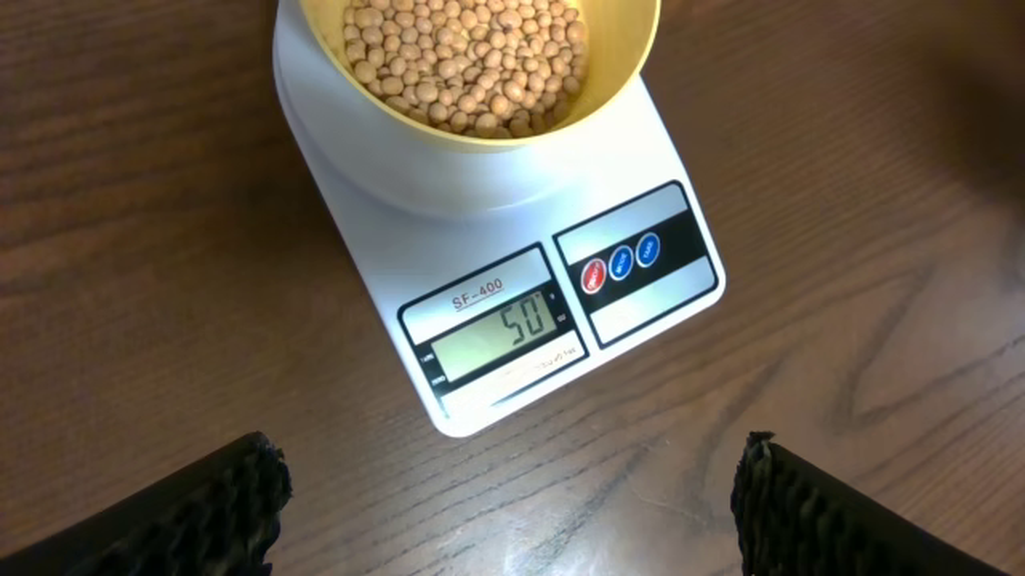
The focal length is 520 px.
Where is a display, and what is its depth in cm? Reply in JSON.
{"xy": [500, 333], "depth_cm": 22.3}
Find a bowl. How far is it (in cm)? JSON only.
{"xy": [610, 72], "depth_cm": 19.3}
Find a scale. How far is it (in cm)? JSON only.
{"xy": [532, 248], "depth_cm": 22.5}
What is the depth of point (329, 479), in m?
0.222
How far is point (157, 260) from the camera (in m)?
0.217
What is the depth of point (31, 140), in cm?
21.1
